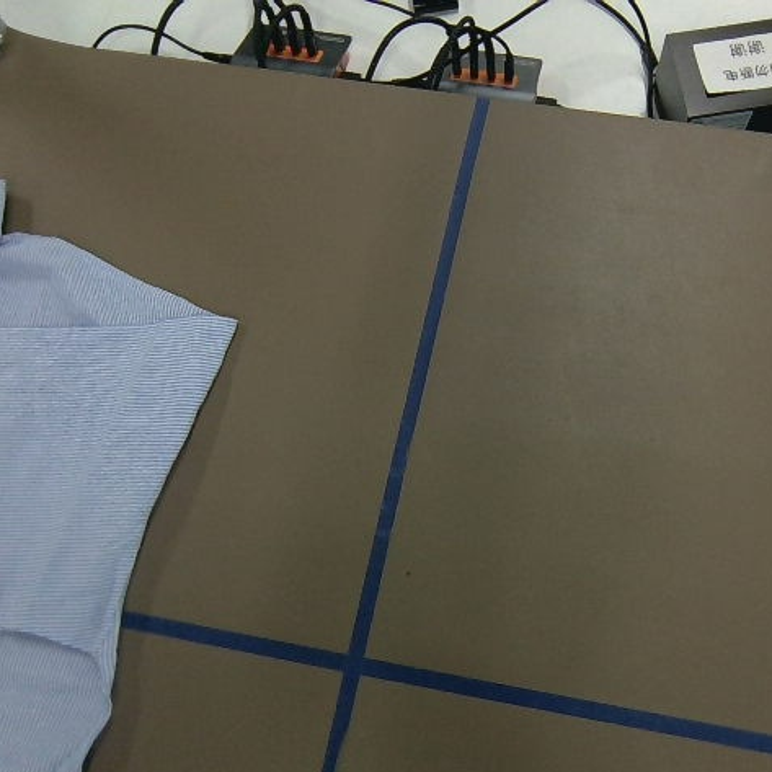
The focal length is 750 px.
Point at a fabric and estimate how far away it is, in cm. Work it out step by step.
Pixel: (95, 366)
Opposite edges: (102, 263), (102, 727)
Size in pixels = 727 - 263 = 464 px
Real size ≈ 30.0 cm
Depth = focal length × real size / size in pixels = 750 × 30.0 / 464 = 48.5 cm
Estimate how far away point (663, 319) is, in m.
0.501
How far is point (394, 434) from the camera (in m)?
0.485
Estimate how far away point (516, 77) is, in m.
0.642
